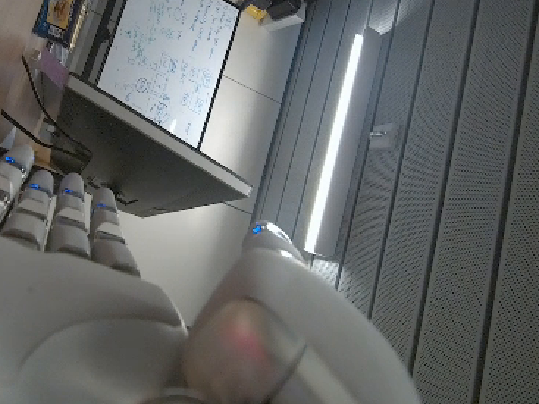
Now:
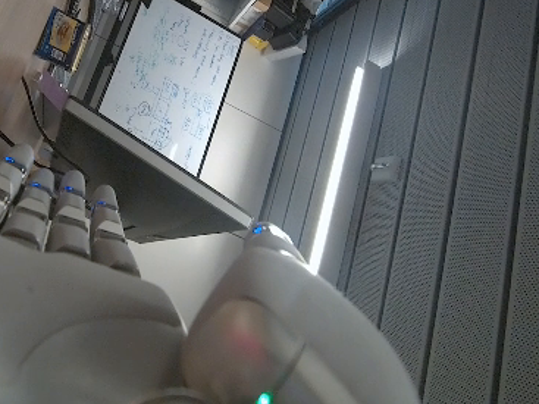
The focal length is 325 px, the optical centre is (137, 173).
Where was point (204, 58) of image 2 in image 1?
[202, 30]
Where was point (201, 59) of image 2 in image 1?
[199, 32]
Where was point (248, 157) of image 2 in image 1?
[248, 131]
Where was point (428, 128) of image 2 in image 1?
[426, 94]
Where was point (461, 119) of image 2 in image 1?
[460, 84]
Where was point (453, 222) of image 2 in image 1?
[448, 187]
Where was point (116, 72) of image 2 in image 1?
[113, 48]
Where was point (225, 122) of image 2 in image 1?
[224, 96]
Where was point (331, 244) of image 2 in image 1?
[329, 213]
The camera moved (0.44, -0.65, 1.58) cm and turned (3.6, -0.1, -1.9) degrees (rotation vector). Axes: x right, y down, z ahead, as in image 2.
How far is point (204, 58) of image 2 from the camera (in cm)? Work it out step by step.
In image 1: (202, 30)
Lens distortion: small, but non-square pixels can throw off triangulation
Depth: about 209.8 cm
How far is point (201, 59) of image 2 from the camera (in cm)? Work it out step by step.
In image 1: (199, 32)
Lens distortion: small, but non-square pixels can throw off triangulation
Depth: about 209.3 cm
